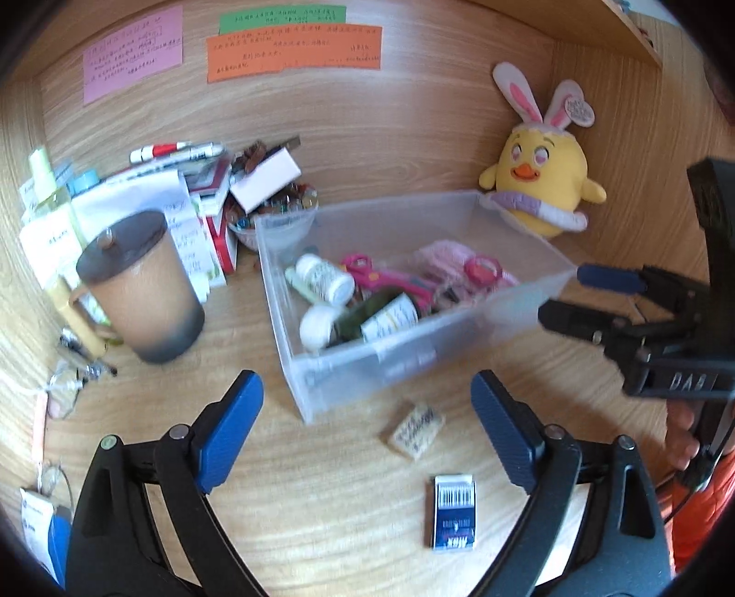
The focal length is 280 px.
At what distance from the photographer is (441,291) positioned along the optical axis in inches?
9.69

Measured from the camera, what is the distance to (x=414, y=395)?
20.6 centimetres

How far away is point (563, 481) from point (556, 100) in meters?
0.500

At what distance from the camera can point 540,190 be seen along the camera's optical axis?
31.0cm

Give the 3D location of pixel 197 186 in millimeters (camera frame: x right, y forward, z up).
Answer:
(-154, 209, 100)

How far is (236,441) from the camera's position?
8.0 cm

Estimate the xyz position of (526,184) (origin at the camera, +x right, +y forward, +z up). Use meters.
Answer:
(0.221, 0.324, 0.155)

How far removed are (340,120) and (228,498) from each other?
0.404 metres

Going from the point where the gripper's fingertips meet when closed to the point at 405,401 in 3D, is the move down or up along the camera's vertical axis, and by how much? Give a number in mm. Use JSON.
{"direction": "down", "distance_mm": 45}

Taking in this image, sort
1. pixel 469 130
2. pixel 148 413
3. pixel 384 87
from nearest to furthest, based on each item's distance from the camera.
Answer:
pixel 148 413, pixel 384 87, pixel 469 130

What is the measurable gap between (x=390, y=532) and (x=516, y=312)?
19.1 centimetres

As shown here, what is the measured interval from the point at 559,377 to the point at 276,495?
0.255m

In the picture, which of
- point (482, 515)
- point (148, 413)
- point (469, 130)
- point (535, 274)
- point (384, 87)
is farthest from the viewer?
point (469, 130)

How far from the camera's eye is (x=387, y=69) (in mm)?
274

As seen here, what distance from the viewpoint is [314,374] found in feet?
0.465

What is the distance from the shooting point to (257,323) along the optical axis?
25.1 centimetres

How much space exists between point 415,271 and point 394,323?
10.8 centimetres

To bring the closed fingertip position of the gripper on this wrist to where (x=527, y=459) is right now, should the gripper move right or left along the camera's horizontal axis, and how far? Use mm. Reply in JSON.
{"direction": "right", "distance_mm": 45}

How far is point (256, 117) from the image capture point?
0.271 m

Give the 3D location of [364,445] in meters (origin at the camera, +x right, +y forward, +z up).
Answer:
(-0.002, 0.176, -0.103)

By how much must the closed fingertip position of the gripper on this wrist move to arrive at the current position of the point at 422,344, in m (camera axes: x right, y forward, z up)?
(0.035, 0.042, 0.005)

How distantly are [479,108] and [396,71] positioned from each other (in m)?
0.149

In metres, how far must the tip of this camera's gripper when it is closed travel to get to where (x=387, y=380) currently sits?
0.070

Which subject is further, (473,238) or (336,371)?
(473,238)

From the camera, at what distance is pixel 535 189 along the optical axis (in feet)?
1.032

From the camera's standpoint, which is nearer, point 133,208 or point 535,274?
point 133,208

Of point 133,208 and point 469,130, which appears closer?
point 133,208
